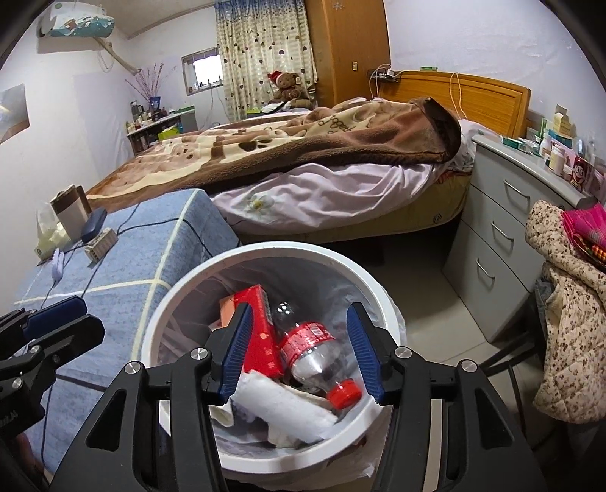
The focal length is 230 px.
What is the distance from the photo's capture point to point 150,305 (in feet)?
0.750

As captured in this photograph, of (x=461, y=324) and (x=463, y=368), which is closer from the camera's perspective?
(x=463, y=368)

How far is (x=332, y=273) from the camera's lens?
0.250 m

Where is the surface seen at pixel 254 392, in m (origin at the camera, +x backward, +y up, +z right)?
(-0.180, -0.127, -0.038)

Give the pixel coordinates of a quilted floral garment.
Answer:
[568, 314]

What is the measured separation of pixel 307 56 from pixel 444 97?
1.705 metres

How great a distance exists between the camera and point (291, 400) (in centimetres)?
18.0

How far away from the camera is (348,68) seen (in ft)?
4.753

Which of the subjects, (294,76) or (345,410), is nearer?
(345,410)

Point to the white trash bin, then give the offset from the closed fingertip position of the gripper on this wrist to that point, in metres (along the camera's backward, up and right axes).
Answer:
(265, 250), offset (-0.142, 0.038, -0.038)

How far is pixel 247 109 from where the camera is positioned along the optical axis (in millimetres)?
2207

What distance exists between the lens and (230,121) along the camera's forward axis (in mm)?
2279

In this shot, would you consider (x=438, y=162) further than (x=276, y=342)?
Yes

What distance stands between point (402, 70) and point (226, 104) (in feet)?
6.189

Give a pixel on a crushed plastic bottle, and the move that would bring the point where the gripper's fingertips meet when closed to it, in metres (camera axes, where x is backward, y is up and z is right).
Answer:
(314, 352), offset (-0.076, -0.059, 0.016)

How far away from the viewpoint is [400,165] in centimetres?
58.3

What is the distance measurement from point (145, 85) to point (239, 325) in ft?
10.233

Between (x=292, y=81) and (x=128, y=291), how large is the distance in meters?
2.565

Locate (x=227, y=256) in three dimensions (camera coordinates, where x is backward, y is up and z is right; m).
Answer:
(-0.267, -0.005, -0.082)

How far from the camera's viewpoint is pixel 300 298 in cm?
29.0
